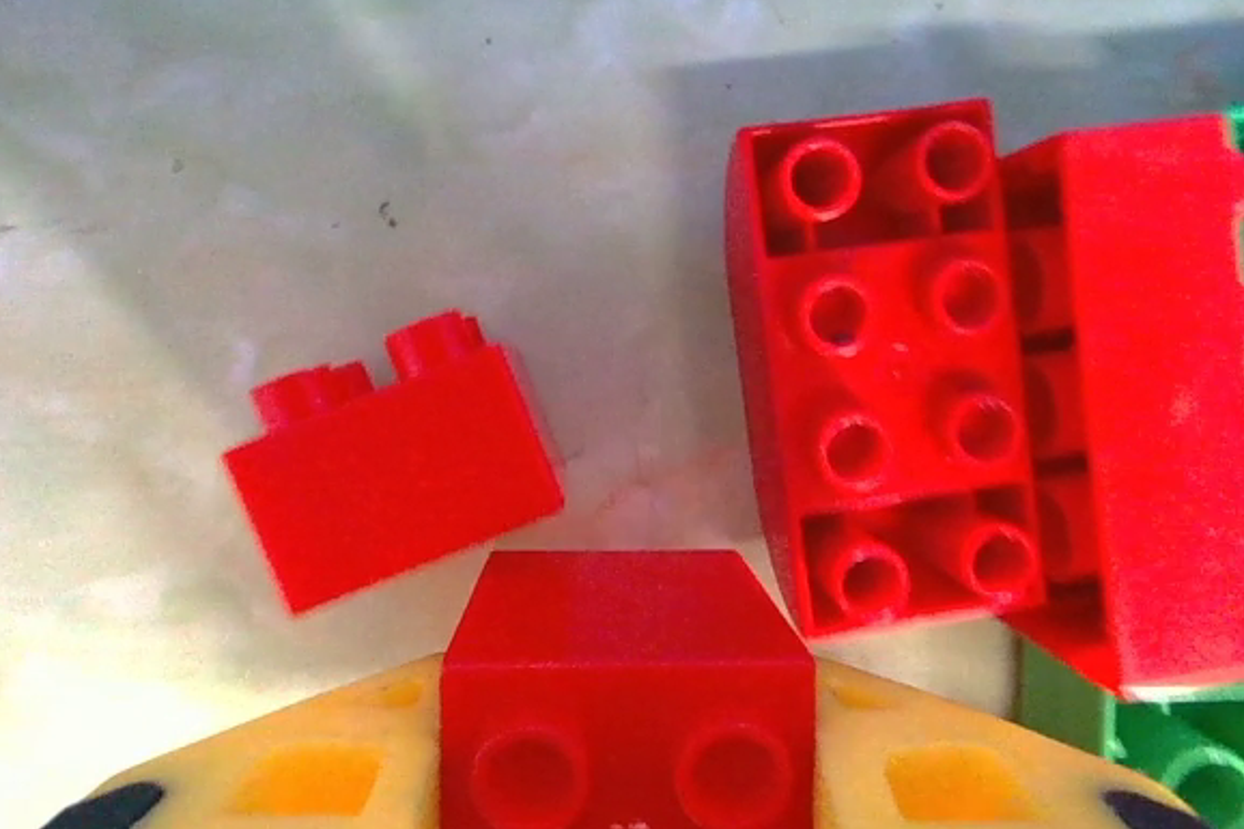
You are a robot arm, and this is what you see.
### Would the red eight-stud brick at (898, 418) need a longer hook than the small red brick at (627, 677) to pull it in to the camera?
Yes.

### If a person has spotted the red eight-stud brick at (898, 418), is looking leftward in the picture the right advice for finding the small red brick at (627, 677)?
Yes.

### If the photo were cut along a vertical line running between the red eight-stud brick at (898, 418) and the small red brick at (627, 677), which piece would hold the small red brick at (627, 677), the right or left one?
Left.

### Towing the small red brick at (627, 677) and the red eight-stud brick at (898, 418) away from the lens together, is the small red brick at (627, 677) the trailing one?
Yes.

